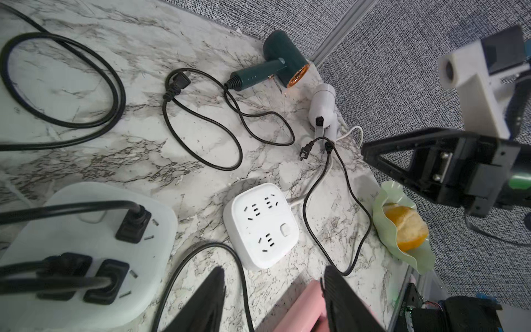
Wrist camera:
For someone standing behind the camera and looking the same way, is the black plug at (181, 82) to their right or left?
left
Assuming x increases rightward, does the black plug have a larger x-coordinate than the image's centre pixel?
no
